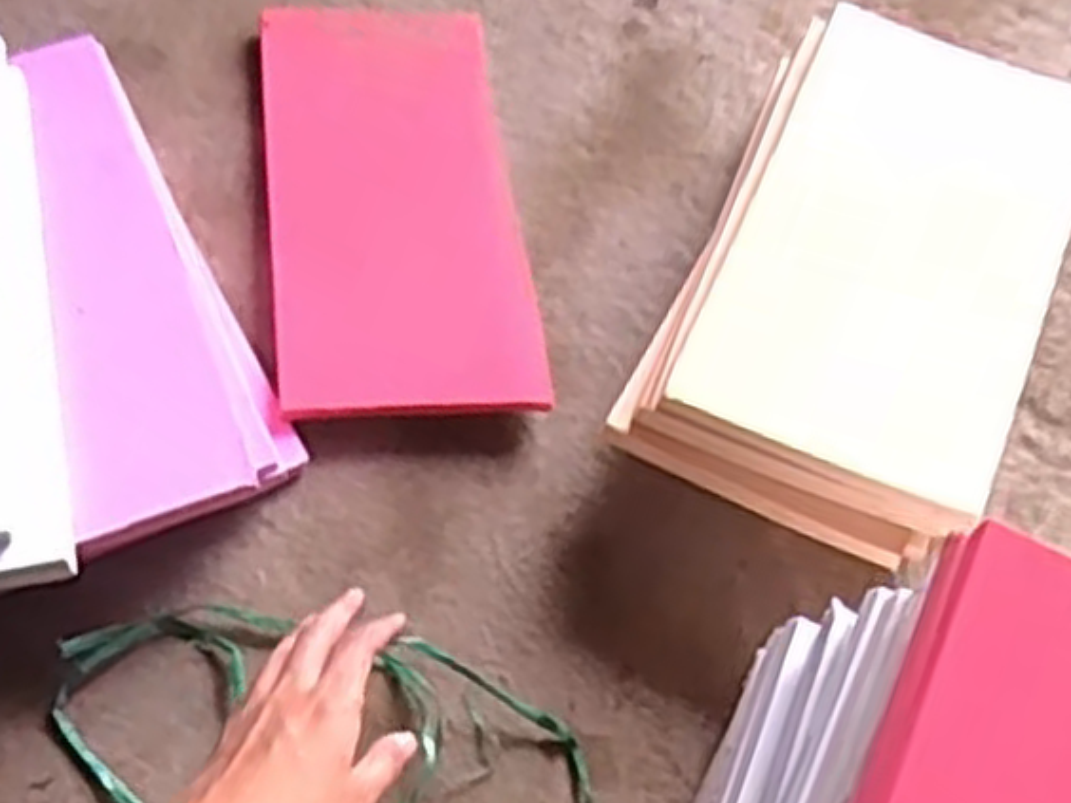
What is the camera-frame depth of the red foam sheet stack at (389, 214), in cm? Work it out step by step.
Edges: (391, 12), (415, 413)
Real size across the line of sight ≈ 23.7 cm
Apparent size = sqrt((415 - 391)^2 + (413 - 12)^2) = 402 px
Focal length ≈ 1310 px
Distance from the camera = focal length * real size / apparent size = 1310 * 23.7 / 402 = 77.2 cm
